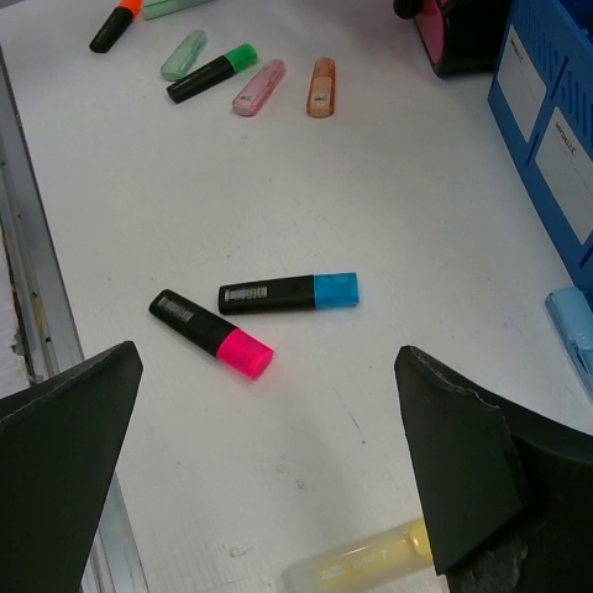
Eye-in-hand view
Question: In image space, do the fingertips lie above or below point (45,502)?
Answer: Above.

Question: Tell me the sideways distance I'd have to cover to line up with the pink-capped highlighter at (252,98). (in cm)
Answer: 3.1 centimeters left.

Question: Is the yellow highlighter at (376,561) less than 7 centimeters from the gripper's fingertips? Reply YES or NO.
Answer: NO.

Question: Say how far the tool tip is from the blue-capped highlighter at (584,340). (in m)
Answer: Roughly 0.261 meters.

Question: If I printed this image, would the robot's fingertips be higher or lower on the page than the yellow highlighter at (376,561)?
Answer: Higher.

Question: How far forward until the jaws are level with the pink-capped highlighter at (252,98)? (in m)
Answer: Roughly 0.385 meters.

